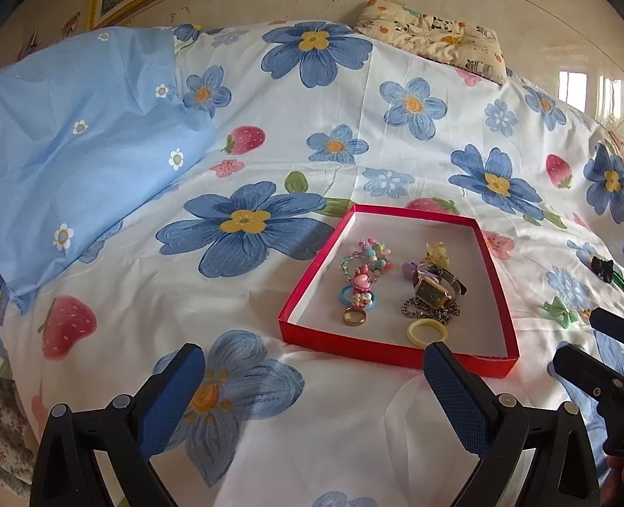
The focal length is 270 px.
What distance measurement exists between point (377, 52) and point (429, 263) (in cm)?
55.7

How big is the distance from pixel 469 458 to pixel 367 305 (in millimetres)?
174

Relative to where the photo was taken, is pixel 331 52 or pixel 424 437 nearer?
pixel 424 437

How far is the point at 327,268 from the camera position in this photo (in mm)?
329

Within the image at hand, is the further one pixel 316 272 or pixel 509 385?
pixel 316 272

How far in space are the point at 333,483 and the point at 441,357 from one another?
0.105 m

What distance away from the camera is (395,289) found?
0.288 meters

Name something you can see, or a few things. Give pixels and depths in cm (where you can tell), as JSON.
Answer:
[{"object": "yellow ring", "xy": [426, 330]}, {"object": "beaded bracelet", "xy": [369, 254]}, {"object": "blue pillow", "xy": [73, 146]}, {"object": "gold ring", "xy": [354, 317]}, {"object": "watch", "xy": [434, 290], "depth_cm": 24.3}, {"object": "pink heart charm", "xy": [361, 280], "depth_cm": 27.9}]

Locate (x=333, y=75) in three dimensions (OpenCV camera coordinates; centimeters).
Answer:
(5.1, -43.7, 54.4)

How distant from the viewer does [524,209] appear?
47.2cm

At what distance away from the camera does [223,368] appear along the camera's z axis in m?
0.181

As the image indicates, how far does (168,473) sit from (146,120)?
2.334 ft

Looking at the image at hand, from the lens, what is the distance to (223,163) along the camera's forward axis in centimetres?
59.8

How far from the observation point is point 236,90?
0.601 meters

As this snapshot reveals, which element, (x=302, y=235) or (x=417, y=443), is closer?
(x=417, y=443)

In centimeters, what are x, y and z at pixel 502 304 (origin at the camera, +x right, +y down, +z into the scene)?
(19.2, 4.8, 21.4)

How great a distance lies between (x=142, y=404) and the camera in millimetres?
58

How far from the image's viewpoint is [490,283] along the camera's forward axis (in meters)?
0.258
